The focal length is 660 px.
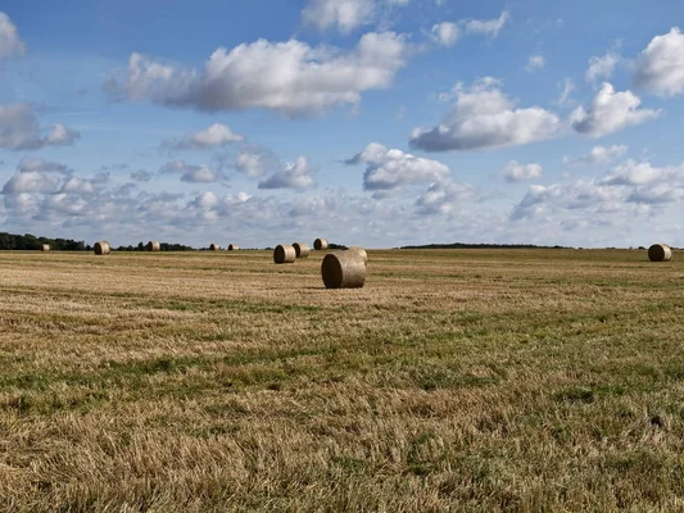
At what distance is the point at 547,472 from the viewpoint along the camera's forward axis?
515cm

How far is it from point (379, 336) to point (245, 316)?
427cm

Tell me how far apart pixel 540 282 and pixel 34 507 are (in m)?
27.3

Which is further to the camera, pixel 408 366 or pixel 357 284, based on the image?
pixel 357 284

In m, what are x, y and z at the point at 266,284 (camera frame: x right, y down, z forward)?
(-3.18, 1.16, 27.96)

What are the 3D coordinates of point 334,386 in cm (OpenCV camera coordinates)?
(-10, 165, 843)

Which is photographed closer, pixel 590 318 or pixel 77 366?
pixel 77 366

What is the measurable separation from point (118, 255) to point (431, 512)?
67040 mm

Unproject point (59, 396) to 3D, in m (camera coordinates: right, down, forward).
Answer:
(-3.42, 1.71, 8.08)

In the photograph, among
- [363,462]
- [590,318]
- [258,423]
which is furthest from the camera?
[590,318]

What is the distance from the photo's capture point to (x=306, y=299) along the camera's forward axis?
20.8 metres

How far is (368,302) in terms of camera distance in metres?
19.8

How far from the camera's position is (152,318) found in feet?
51.2

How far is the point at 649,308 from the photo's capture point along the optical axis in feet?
60.4

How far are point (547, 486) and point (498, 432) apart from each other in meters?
1.37

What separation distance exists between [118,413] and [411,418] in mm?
3179

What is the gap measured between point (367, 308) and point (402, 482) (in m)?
13.4

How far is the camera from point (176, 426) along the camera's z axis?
21.8 feet

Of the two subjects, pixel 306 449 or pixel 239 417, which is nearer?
pixel 306 449

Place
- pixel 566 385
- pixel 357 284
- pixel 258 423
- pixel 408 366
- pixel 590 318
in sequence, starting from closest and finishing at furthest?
pixel 258 423, pixel 566 385, pixel 408 366, pixel 590 318, pixel 357 284

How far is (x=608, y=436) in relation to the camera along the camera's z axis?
6.04 meters

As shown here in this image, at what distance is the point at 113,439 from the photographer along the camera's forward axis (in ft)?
19.9

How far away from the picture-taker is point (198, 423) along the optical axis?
22.2ft
